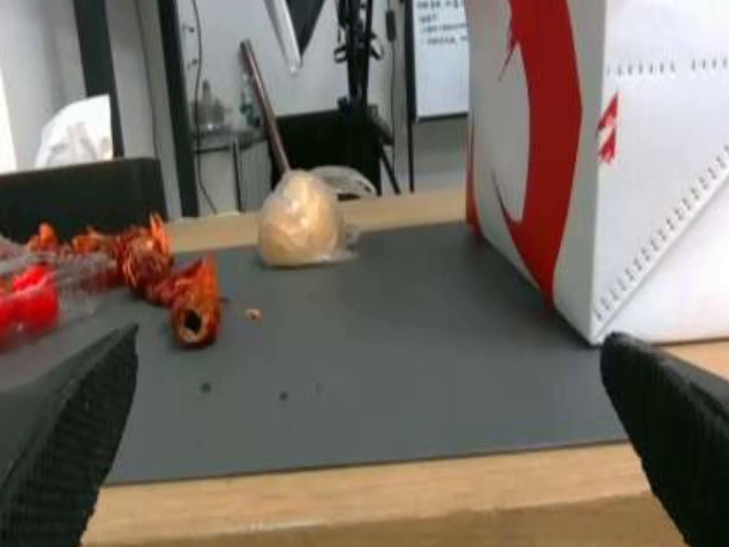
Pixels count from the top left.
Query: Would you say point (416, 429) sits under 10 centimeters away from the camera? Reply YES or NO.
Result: NO
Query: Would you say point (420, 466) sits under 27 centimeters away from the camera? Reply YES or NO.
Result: YES
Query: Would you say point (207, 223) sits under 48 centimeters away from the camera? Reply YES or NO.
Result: NO
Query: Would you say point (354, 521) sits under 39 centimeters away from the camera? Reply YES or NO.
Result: YES
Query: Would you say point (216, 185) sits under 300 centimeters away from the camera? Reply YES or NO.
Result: YES
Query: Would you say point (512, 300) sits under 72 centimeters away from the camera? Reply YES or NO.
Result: YES
